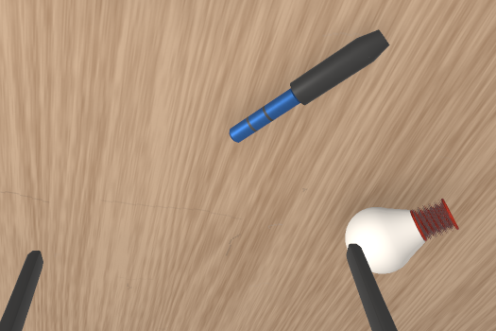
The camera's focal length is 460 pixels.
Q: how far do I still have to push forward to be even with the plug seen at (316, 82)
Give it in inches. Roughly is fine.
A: Close to 2 in.
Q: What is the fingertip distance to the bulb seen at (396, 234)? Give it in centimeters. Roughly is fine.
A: Estimated at 10 cm.
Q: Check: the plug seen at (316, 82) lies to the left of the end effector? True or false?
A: false
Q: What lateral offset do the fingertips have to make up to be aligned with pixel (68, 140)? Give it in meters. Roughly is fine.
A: About 0.05 m left, I think.
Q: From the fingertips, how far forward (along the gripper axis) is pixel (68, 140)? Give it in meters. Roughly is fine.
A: Approx. 0.07 m.
